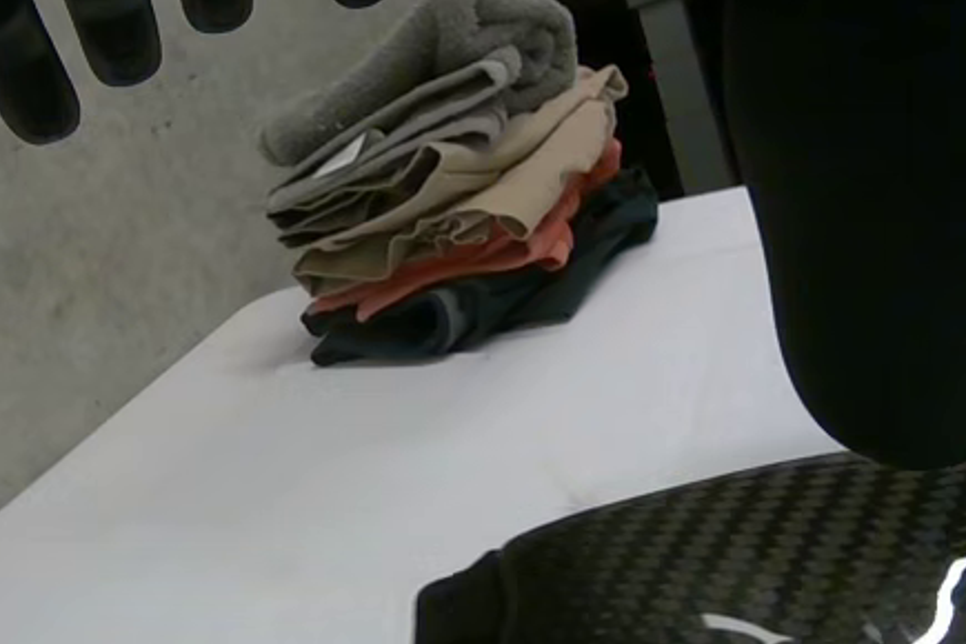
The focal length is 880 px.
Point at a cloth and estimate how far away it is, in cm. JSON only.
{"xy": [467, 23], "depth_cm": 52.5}
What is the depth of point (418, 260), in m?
0.609
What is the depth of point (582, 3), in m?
1.693
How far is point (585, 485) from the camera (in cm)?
41.9
